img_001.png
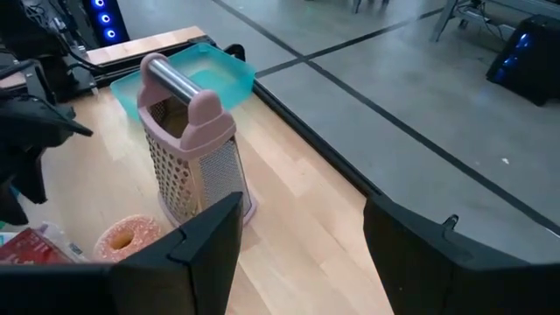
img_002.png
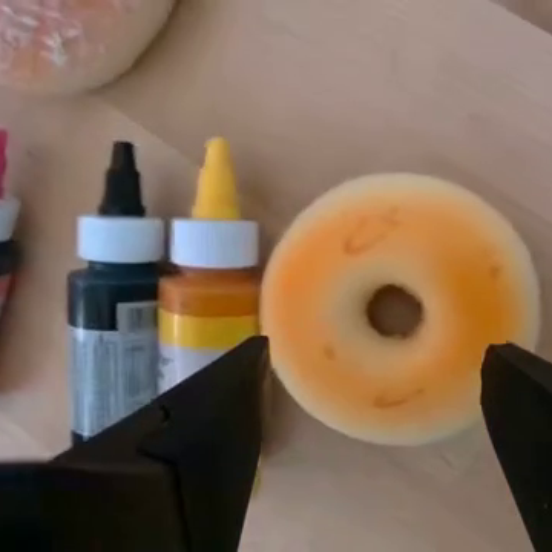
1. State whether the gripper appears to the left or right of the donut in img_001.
right
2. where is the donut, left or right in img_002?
right
